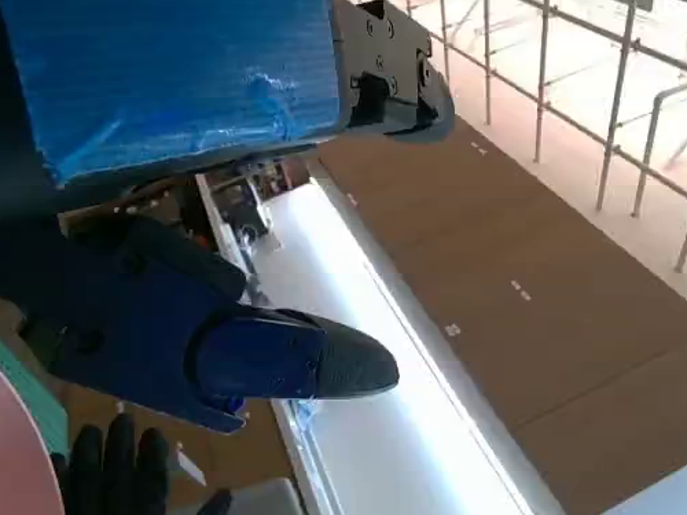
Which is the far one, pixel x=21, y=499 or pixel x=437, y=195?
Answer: pixel x=437, y=195
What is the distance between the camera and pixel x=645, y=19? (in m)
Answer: 2.43
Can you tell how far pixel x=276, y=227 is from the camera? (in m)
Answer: 3.25
